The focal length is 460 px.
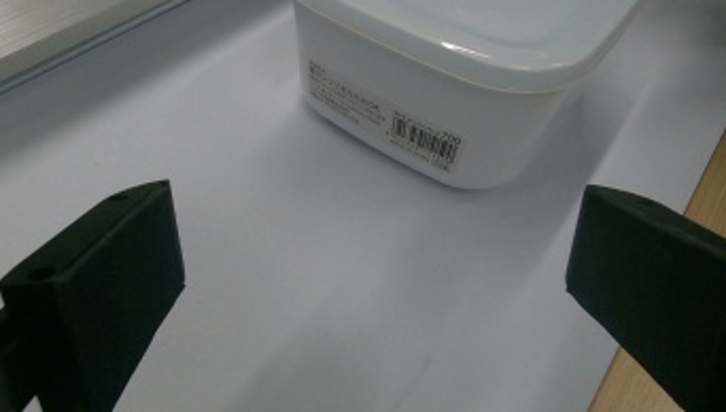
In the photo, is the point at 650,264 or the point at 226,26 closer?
the point at 650,264

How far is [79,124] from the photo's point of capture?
193mm

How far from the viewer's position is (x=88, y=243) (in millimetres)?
73

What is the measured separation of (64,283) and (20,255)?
4.58 inches

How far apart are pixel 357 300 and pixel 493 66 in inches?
3.28

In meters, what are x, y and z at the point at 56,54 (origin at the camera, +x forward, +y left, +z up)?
(0.210, 0.143, 0.071)

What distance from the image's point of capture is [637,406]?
0.151 m

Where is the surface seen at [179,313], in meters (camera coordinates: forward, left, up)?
(0.146, 0.059, -0.035)

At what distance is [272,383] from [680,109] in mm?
225

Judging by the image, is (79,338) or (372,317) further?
(372,317)

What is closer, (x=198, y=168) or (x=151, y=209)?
(x=151, y=209)

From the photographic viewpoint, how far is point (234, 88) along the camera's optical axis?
21.4cm

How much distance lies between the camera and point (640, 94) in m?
0.232

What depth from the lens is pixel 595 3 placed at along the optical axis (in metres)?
0.147

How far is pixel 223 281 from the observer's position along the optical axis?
154 millimetres

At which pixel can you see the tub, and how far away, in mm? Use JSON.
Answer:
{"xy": [468, 58], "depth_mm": 134}

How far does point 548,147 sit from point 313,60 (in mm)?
108

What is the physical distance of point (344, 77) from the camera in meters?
0.172
